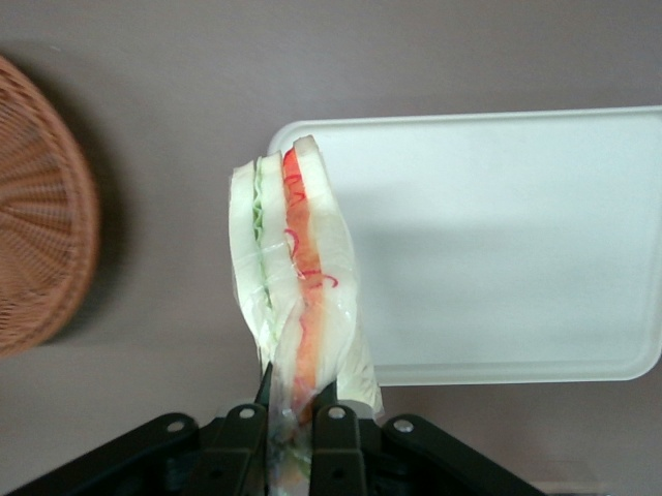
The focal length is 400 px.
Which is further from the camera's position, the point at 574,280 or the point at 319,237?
the point at 574,280

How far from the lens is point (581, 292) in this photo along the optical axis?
392mm

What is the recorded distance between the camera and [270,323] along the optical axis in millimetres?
157

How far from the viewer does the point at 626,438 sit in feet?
1.416

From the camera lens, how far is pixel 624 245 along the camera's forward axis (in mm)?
379

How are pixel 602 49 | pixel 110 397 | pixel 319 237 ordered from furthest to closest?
pixel 110 397 → pixel 602 49 → pixel 319 237

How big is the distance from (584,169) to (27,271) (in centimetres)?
54.1

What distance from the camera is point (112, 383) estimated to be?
438 millimetres

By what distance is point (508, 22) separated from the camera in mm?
338

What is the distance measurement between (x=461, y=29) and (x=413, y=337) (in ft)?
0.944

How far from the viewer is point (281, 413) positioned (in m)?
0.128

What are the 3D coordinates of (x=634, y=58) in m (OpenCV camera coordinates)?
(0.256, -0.166, 0.341)

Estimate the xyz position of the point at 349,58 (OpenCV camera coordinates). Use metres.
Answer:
(0.013, -0.171, 0.350)

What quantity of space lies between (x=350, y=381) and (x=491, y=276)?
282 millimetres

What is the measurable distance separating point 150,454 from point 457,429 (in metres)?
0.410

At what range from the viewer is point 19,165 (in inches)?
14.46

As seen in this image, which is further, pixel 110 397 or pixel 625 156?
pixel 110 397

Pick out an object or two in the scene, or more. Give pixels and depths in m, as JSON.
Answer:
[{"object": "sandwich", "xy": [298, 300], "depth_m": 0.155}]
